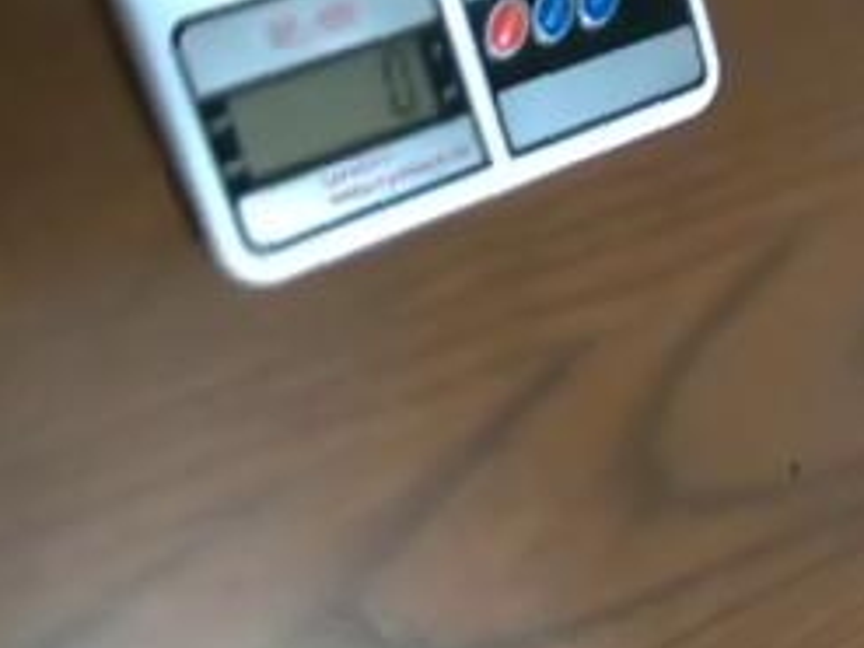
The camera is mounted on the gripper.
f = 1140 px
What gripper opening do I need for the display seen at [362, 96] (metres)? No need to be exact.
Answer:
It measures about 0.02 metres.
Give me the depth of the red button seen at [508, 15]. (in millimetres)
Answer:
The red button seen at [508, 15] sits about 286 millimetres away.
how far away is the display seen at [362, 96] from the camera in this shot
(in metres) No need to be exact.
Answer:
0.27 metres.
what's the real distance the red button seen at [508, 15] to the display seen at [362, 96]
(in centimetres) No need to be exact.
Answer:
Roughly 5 centimetres in a straight line.
